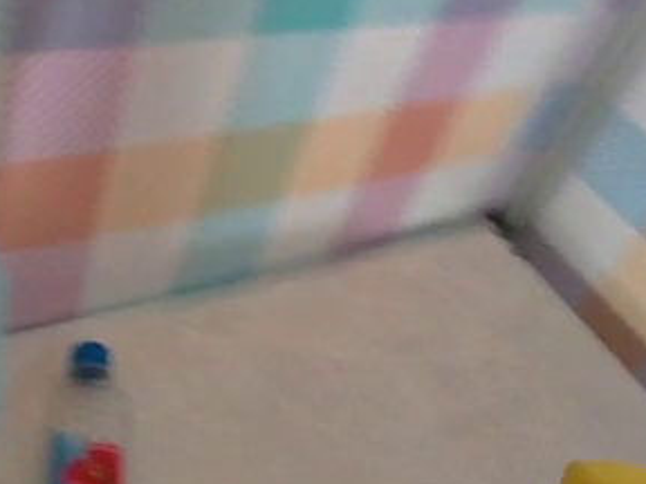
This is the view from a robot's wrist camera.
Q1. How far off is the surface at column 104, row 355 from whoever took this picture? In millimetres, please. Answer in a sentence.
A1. From the viewpoint of this photo, the surface at column 104, row 355 is 637 mm away.

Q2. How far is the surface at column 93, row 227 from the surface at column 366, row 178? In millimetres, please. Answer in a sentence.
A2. The direct distance between the surface at column 93, row 227 and the surface at column 366, row 178 works out to 272 mm.

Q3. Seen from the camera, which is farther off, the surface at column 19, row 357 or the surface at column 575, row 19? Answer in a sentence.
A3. Of the surface at column 19, row 357 and the surface at column 575, row 19, the camera is farther from the surface at column 575, row 19.

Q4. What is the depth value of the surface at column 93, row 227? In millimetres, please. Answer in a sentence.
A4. Along the camera's viewing axis, the surface at column 93, row 227 is 654 mm out.

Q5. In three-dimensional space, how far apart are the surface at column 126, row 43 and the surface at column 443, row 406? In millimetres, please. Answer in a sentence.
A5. The real-world distance between the surface at column 126, row 43 and the surface at column 443, row 406 is approximately 412 mm.

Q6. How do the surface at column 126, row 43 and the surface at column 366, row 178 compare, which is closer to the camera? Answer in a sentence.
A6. Of the two, the surface at column 126, row 43 and the surface at column 366, row 178, the one nearest the camera is the surface at column 126, row 43.

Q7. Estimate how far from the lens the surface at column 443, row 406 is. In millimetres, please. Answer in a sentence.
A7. The surface at column 443, row 406 sits 769 mm from the camera.

